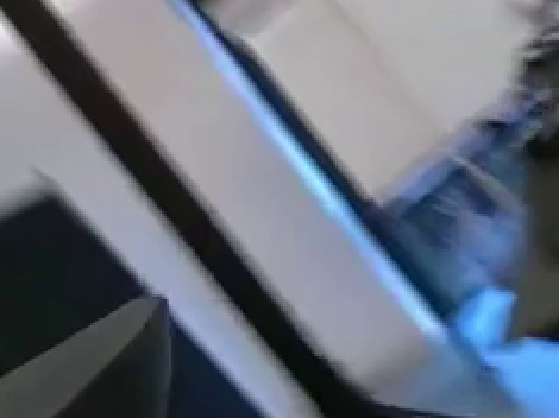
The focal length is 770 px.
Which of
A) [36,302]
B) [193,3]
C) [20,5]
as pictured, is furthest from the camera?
[193,3]

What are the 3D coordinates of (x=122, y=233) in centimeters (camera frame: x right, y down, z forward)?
(-65.9, 10.4, 329.4)

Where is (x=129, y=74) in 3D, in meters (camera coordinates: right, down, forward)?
(-0.678, -0.614, 3.532)

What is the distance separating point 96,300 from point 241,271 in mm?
2204

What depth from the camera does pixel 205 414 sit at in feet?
9.78

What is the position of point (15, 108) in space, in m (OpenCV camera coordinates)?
(-1.116, -0.430, 3.302)

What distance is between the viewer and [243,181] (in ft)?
11.66

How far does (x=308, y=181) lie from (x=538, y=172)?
3178 mm

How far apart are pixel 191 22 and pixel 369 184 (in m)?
1.10

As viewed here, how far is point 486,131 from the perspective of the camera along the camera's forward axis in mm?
3108

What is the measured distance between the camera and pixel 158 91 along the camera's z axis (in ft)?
11.59

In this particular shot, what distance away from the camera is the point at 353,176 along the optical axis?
3.23 meters

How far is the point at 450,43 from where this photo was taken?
3060mm

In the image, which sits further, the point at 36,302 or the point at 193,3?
the point at 193,3

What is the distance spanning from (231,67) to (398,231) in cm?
104.5

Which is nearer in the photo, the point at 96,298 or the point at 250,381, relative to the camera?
the point at 96,298

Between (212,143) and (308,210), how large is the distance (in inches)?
20.89

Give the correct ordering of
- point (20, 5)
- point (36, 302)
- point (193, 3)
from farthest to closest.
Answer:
point (193, 3) → point (36, 302) → point (20, 5)

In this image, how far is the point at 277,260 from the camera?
11.808 ft

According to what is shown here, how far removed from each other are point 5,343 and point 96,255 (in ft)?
1.94

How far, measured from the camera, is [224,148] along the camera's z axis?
11.614ft

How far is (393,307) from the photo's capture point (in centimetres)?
358.3

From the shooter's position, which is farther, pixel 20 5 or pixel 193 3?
pixel 193 3
